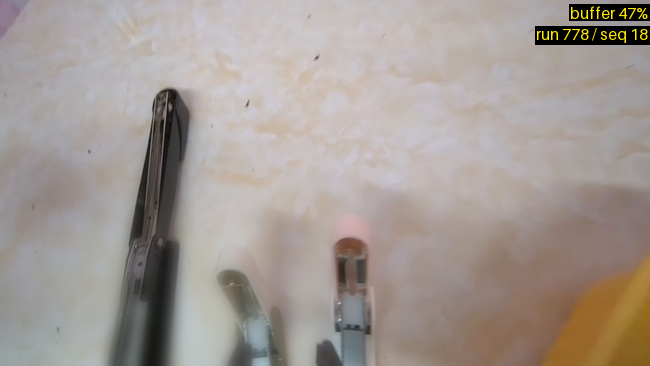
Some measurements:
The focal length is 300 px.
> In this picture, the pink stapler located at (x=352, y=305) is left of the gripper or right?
Right
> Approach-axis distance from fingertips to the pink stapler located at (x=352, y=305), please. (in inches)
Approximately 3.0 inches
